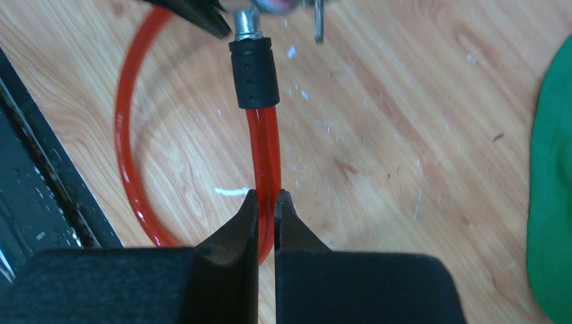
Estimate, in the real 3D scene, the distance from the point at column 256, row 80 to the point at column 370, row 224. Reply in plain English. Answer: The Euclidean distance from the point at column 256, row 80 to the point at column 370, row 224 measures 7.4 inches.
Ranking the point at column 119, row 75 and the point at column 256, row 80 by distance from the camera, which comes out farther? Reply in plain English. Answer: Comparing how far the point at column 119, row 75 and the point at column 256, row 80 are from the camera, the farther is the point at column 119, row 75.
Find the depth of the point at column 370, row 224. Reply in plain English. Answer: From where the picture was taken, the point at column 370, row 224 is about 9.9 inches away.
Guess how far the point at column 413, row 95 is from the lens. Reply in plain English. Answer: By my estimate, the point at column 413, row 95 is 10.1 inches from the camera.
